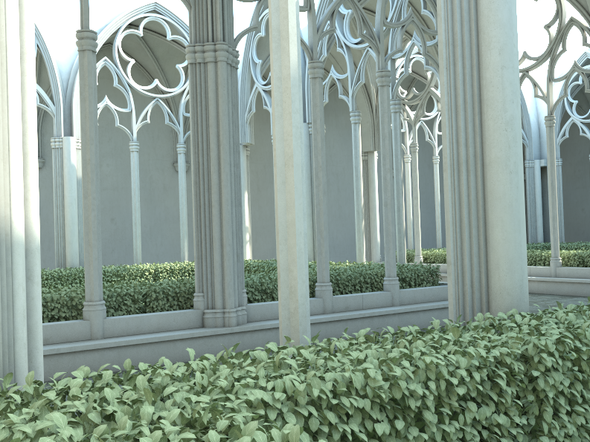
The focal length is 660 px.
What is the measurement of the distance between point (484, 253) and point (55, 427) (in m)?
3.29

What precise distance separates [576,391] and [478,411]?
3.37 ft

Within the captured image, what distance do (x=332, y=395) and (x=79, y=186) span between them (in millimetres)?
14331

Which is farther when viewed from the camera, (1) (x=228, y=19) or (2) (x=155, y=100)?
(2) (x=155, y=100)

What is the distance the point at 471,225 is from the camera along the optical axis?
4.70 meters

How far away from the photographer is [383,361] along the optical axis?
305 cm

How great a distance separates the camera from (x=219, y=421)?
2.09 metres

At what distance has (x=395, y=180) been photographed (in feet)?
41.5

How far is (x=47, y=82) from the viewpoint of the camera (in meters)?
19.4

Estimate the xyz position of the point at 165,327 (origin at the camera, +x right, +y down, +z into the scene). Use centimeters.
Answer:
(-163, 134, 831)

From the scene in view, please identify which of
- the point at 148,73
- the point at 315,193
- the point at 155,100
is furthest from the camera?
the point at 148,73

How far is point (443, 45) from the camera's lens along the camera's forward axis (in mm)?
4746

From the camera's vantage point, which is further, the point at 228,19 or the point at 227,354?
the point at 228,19

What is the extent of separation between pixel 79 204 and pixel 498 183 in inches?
522

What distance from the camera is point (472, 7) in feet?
15.5

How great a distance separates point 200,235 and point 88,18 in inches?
118

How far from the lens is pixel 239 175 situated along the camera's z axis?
8.99 m

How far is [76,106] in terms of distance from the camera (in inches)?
635

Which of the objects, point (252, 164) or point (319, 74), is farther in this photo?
point (252, 164)

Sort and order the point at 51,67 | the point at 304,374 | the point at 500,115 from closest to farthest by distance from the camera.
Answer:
1. the point at 304,374
2. the point at 500,115
3. the point at 51,67

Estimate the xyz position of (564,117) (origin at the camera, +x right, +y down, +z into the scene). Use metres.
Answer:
(11.96, -4.63, 29.21)

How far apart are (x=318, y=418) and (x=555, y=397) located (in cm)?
153

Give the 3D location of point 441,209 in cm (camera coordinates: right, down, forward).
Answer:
(627, -48, 2818)
